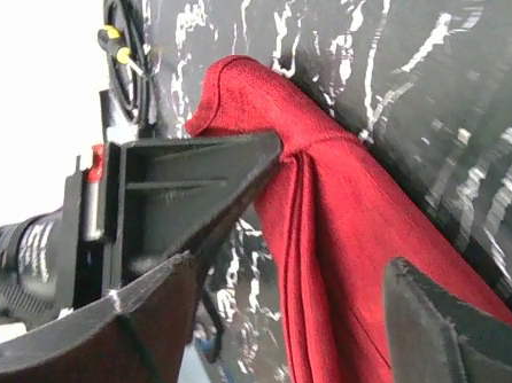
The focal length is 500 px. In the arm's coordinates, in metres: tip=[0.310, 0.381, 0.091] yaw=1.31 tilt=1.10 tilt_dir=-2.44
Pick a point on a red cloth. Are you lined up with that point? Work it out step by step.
Red cloth: pixel (342, 221)
Spot straight below the gripper: (431, 225)
Offset right in the image: about -0.042 m
Offset up in the image: about -0.010 m
Image right, in the arm's axes = (cos(yaw), sin(yaw)) = (cos(1.31), sin(1.31)) = (0.258, 0.966)
Image up, in the arm's axes = (-sin(yaw), cos(yaw)) = (-0.966, 0.258)
Move = offset right * image right + offset up * image up = -0.042 * (0.258, 0.966) + (-0.010) * (-0.966, 0.258) = (-0.001, -0.043) m
Goal = tip + move = (0.310, 0.381) + (-0.001, -0.043) = (0.309, 0.338) m
Distance to move = sqrt((-0.001)^2 + (-0.043)^2) = 0.043 m
Lined up (within 0.02 m)? 0.043 >= 0.02, so no
